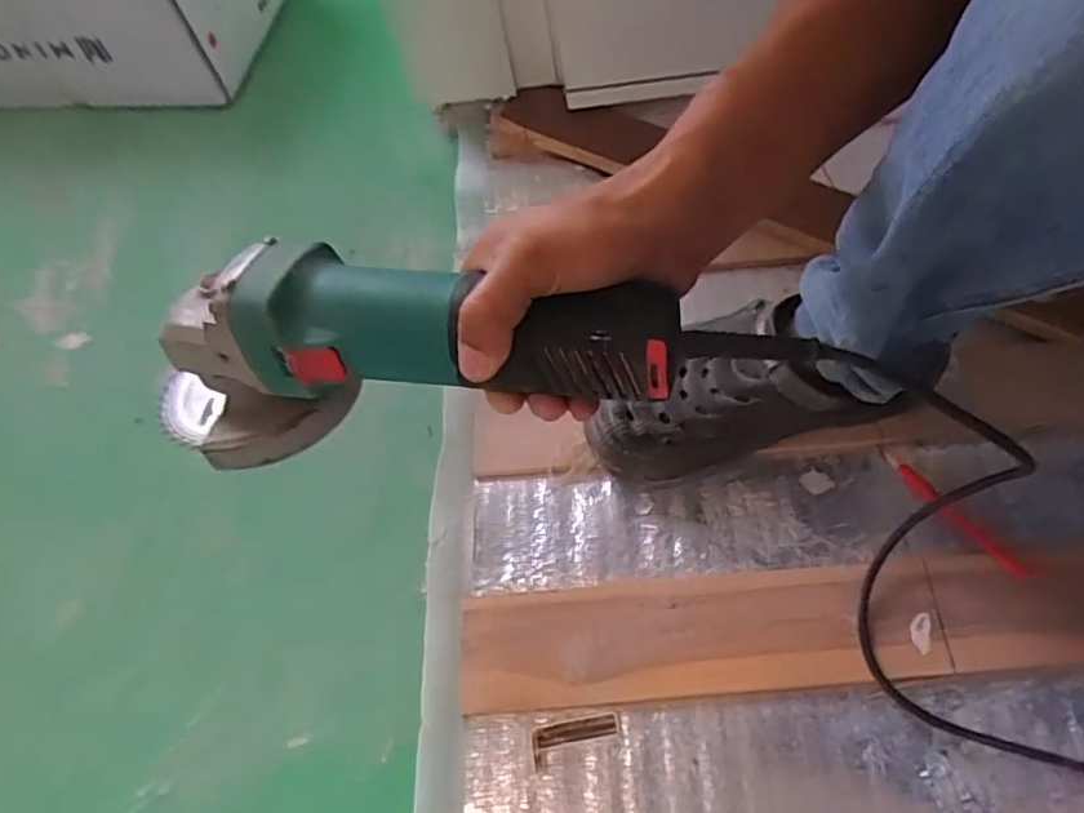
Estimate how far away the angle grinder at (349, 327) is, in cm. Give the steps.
Edges: (165, 386), (678, 300)
Real size ≈ 25.7 cm
Size in pixels = √((678 - 165)² + (386 - 300)²) = 520 px
Focal length ≈ 720 px
Depth = focal length × real size / size in pixels = 720 × 25.7 / 520 = 35.6 cm
